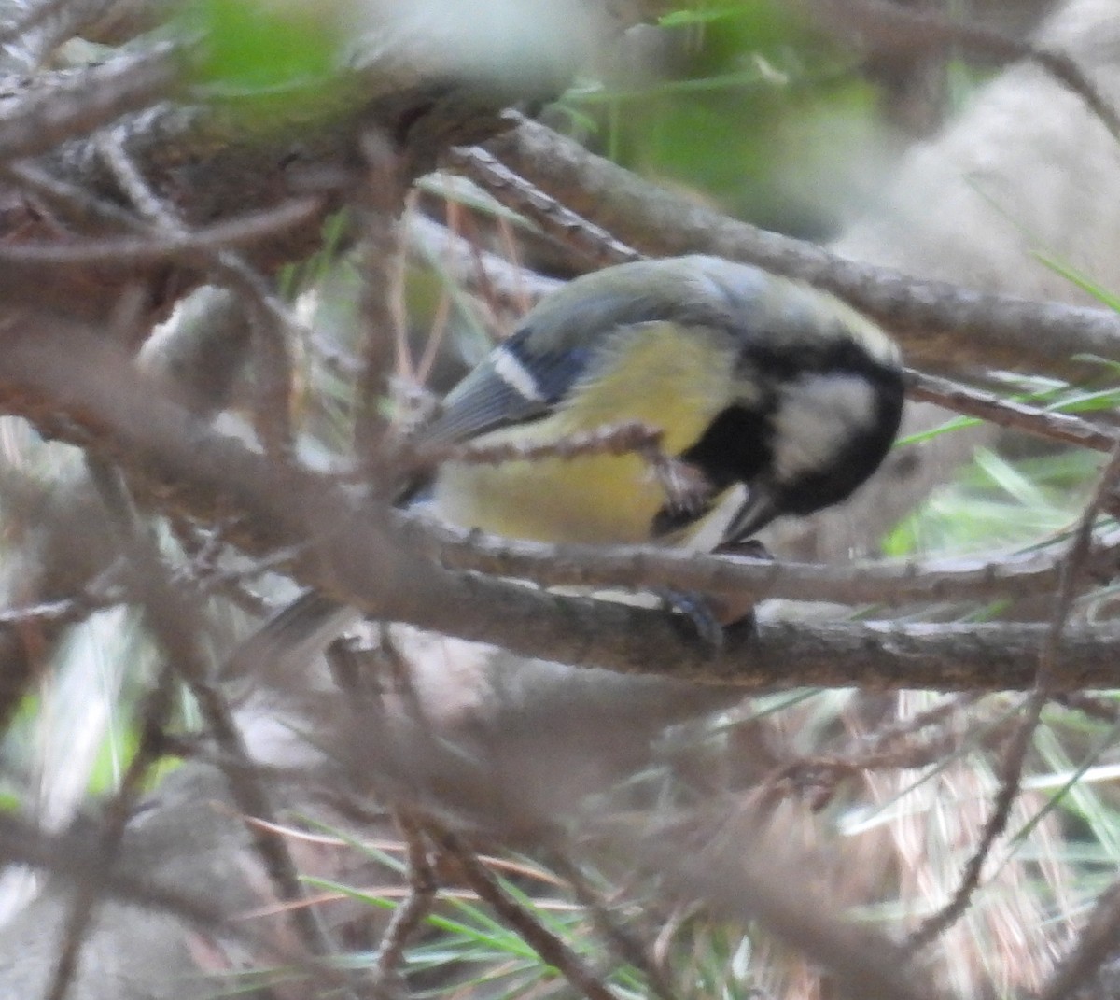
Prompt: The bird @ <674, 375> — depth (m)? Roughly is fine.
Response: 0.35

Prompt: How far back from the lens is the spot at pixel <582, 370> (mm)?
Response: 363

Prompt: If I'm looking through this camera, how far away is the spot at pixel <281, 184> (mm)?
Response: 285

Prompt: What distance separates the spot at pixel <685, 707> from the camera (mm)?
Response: 365

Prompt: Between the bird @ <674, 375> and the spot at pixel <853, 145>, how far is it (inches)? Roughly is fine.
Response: 5

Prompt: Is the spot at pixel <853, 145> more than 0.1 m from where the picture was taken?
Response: Yep

